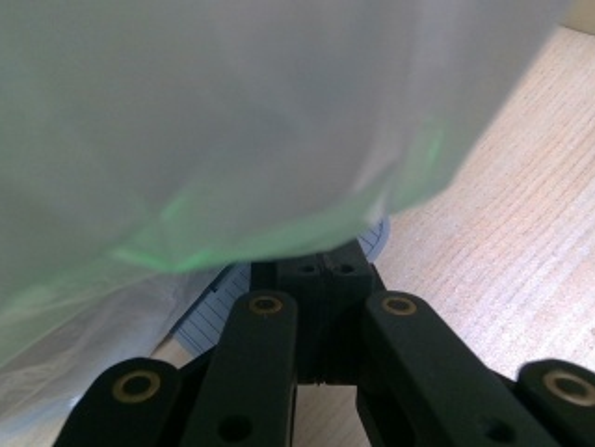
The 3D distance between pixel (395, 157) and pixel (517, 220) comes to 4.1cm.
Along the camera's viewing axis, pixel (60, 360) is 9.9cm out.
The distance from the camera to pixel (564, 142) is 12.9cm.
